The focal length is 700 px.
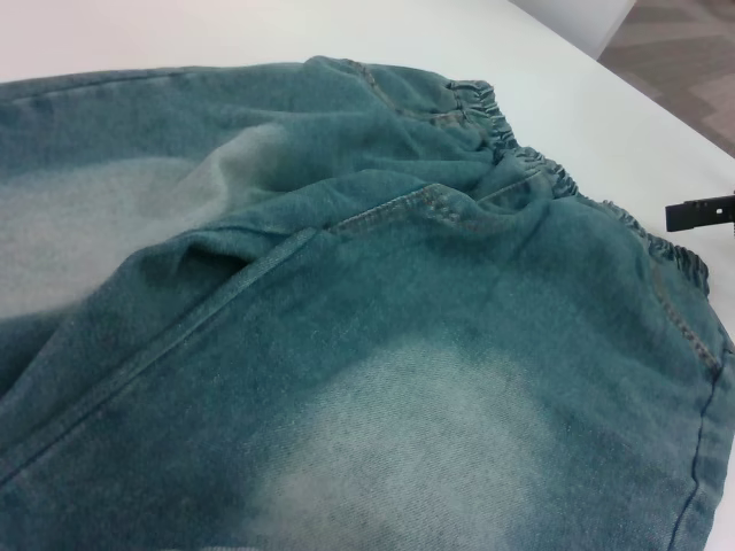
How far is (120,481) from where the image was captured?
208mm

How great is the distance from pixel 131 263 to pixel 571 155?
42.3 centimetres

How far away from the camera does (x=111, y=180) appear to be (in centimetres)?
31.5

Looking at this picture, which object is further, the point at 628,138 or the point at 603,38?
the point at 603,38

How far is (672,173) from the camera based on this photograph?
615 millimetres

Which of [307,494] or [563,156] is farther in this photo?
[563,156]

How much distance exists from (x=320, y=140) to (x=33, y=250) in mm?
152

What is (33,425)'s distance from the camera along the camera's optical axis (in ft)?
0.658

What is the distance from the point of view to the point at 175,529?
206 millimetres

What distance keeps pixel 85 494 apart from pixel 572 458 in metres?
0.196

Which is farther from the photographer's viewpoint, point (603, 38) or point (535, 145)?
point (603, 38)

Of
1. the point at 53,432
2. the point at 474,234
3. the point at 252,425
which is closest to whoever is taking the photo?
the point at 53,432

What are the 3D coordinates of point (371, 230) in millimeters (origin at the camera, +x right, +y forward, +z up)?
(5, 342, 25)

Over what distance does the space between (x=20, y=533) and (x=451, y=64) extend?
1.700 feet

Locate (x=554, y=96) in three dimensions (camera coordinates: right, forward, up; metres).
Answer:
(0.177, 0.644, 0.168)

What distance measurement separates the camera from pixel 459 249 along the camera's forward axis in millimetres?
368

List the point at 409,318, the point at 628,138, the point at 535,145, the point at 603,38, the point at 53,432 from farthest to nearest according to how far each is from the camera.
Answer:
the point at 603,38 → the point at 628,138 → the point at 535,145 → the point at 409,318 → the point at 53,432

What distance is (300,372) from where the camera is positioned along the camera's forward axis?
0.889ft

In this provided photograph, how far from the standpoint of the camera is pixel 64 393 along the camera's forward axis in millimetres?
210

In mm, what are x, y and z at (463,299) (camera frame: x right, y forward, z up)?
(51, 344, -9)

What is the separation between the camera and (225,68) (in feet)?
1.360

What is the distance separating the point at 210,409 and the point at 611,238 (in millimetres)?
252

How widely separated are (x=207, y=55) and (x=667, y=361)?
325mm
